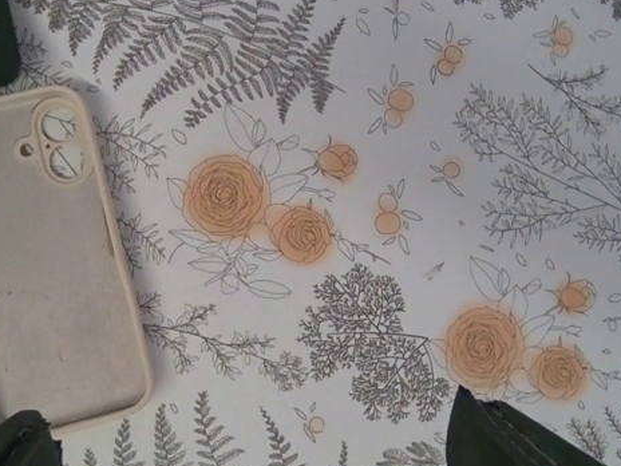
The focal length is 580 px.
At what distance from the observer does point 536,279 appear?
300 millimetres

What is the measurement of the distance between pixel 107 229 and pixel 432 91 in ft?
0.57

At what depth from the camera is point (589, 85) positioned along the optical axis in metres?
0.31

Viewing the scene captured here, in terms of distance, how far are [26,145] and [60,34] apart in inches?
2.18

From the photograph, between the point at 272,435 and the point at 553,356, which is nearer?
the point at 272,435

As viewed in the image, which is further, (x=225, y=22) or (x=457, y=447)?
(x=225, y=22)

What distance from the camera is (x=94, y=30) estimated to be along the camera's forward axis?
0.26 m

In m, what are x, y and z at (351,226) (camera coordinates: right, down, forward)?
(0.019, -0.003, 0.283)

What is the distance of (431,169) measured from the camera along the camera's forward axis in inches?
11.51

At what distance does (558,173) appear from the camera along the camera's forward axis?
12.03 inches

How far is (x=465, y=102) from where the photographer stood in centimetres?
29.8

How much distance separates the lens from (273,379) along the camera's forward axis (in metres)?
0.27

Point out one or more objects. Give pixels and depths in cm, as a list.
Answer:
- empty phone case (35,263): 25.0 cm

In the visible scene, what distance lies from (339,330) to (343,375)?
22 millimetres

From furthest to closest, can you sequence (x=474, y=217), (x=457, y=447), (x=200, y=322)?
(x=474, y=217) > (x=200, y=322) > (x=457, y=447)

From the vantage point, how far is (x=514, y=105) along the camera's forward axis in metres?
0.30

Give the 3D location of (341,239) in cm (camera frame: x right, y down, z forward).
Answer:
(1.4, 0.3, 28.1)
